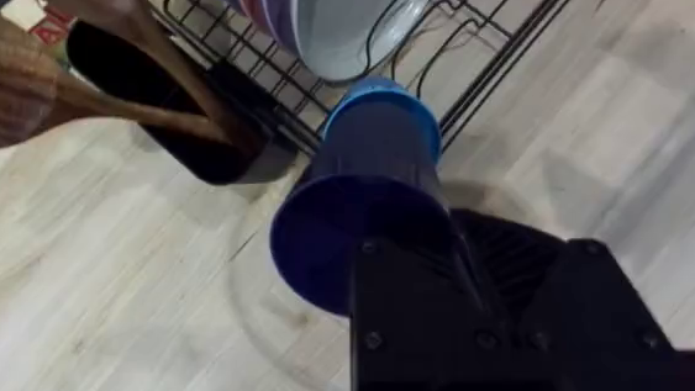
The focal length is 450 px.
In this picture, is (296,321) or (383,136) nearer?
(383,136)

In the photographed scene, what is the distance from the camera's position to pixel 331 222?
186mm

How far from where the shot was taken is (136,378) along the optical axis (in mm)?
399

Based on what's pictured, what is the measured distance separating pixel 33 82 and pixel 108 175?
0.638 feet

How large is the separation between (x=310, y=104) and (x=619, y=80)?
271 millimetres

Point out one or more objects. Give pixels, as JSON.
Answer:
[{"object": "rack wires", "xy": [468, 41]}]

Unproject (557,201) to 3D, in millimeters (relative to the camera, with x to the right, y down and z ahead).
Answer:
(181, 5, 391)

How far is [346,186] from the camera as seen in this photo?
178mm

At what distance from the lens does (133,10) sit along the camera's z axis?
0.25 metres

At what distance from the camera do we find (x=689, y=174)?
0.39 m

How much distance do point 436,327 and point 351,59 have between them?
29.3 centimetres

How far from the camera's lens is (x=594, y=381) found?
0.11 meters

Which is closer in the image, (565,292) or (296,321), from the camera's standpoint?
(565,292)

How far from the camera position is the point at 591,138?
393 millimetres

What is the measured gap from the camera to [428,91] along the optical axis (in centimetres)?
40.2

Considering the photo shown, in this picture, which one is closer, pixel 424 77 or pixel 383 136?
pixel 383 136

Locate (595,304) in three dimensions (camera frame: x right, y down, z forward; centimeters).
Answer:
(7.2, 3.2, 13.2)

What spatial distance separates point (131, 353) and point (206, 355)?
0.227ft
